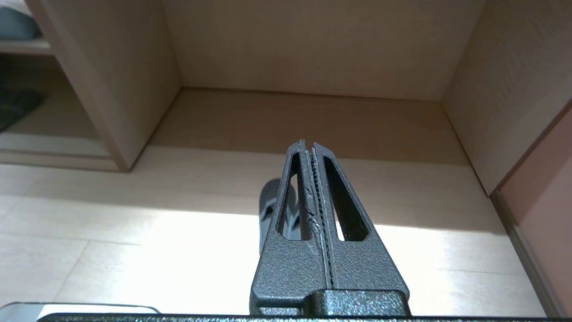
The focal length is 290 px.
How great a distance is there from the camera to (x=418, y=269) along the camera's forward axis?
745 mm

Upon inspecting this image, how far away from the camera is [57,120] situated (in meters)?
1.028

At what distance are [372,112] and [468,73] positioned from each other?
0.363 metres

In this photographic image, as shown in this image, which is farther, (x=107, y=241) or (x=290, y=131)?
(x=290, y=131)

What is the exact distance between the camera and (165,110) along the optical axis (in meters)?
1.164

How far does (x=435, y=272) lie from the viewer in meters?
0.738

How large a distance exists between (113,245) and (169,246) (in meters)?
0.155

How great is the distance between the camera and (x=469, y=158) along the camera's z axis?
3.282 feet

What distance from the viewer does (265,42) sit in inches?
44.68

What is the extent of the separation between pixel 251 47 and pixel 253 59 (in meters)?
0.050

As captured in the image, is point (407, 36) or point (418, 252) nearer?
point (418, 252)

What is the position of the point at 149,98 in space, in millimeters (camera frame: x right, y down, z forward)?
(-502, -229, 1041)

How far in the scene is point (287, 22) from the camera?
42.31 inches

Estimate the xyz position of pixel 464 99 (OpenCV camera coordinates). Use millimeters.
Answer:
(656, -230, 1061)

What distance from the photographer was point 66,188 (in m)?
0.914

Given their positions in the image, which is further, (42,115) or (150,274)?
(42,115)

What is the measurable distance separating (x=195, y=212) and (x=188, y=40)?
720mm

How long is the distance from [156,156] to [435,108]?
112.5 centimetres

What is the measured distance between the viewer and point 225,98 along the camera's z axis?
124.9 centimetres

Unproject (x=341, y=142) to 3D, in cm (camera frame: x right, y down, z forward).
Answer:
(19.9, -7.1, 107.0)

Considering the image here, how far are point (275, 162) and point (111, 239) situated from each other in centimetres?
53.9
